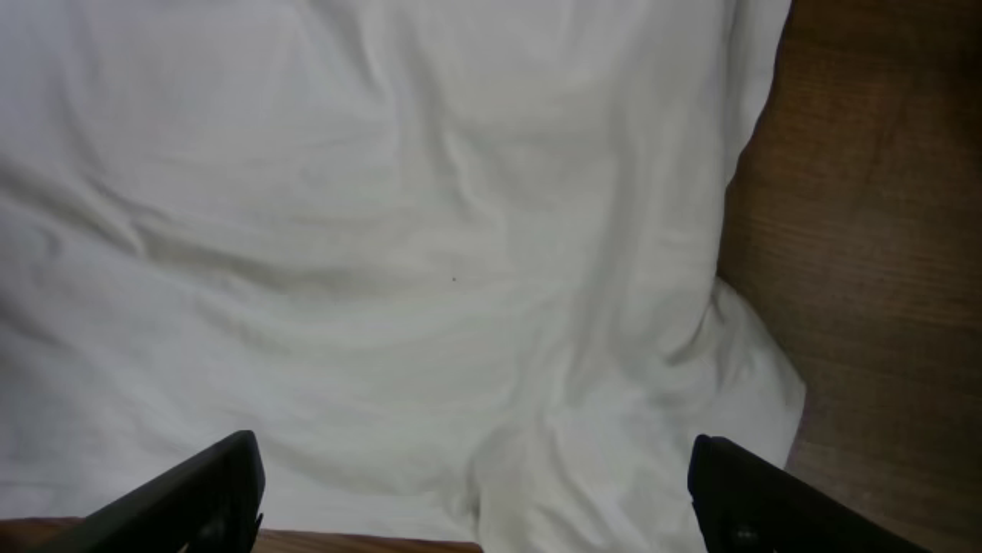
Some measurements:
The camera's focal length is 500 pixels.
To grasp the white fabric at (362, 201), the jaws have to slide left.
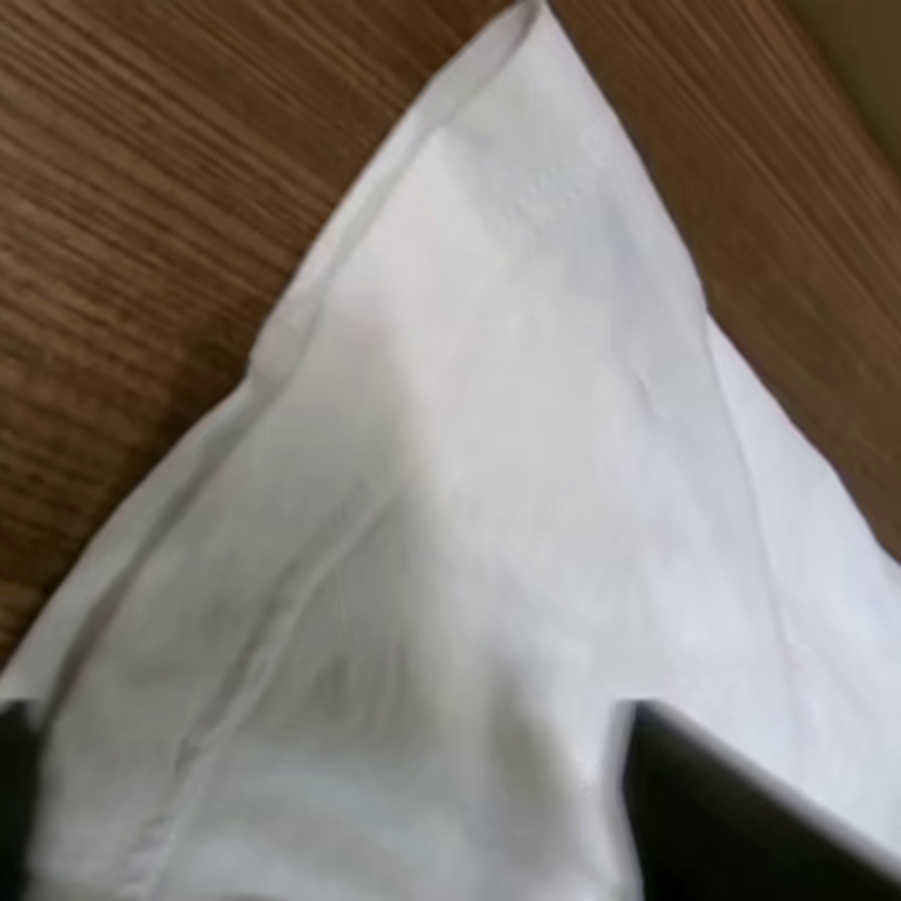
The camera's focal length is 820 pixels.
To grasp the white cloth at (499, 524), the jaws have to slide right.
